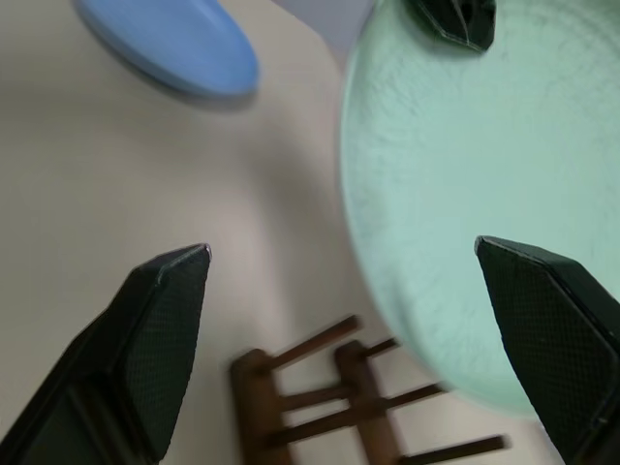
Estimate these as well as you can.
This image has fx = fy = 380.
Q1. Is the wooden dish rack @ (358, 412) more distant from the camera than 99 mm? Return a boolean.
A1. True

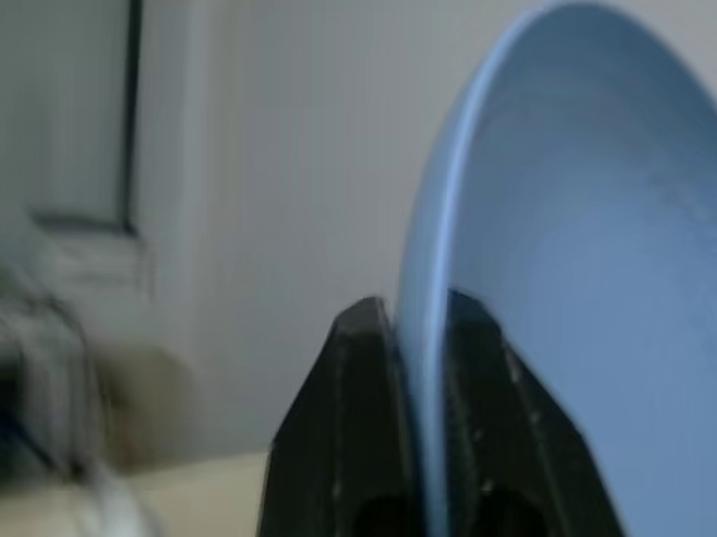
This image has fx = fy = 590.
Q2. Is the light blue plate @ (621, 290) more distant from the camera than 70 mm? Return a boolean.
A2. True

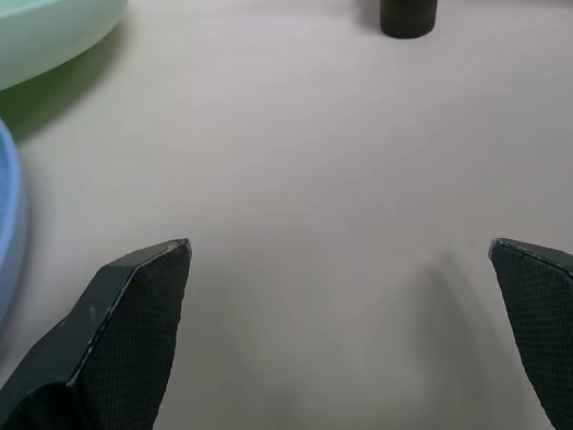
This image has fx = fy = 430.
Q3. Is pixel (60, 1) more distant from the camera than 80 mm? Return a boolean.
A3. True

